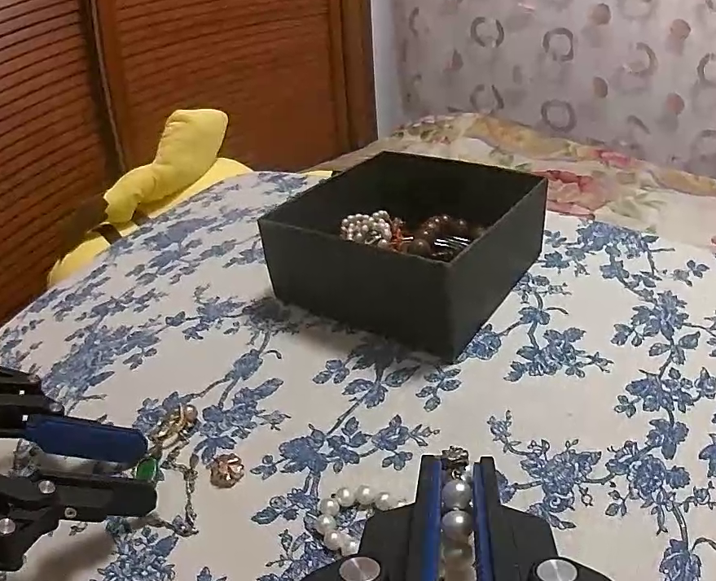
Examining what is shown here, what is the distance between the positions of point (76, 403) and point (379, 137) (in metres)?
2.314

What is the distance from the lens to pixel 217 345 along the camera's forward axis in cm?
28.7

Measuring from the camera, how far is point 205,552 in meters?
0.174

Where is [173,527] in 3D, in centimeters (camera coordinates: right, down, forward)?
(-8.2, 9.5, 18.5)

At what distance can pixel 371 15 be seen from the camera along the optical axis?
209.2 cm

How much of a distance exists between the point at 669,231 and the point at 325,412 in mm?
966

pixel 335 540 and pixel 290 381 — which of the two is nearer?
pixel 335 540

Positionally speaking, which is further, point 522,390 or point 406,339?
point 406,339

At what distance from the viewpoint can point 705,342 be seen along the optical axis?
8.91 inches

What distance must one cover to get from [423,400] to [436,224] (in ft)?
0.414

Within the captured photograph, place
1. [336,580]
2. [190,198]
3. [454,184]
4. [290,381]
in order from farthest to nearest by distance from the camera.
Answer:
[190,198]
[454,184]
[290,381]
[336,580]

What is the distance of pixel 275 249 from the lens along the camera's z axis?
28.7 centimetres

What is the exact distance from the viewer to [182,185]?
737mm

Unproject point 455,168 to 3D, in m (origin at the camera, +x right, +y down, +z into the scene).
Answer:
(0.063, -0.083, 0.328)

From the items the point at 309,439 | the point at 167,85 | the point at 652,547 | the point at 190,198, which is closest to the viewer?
the point at 652,547

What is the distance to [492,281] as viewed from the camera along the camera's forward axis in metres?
0.258

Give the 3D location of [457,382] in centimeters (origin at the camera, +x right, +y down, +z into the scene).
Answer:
(4.7, 4.4, 23.3)

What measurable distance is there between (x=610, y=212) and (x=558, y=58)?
1194 millimetres

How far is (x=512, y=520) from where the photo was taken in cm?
8.5

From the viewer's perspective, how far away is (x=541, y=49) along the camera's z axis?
1838mm

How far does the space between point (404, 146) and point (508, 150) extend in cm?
29.1

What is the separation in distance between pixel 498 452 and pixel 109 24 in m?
0.978

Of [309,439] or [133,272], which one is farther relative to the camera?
[133,272]
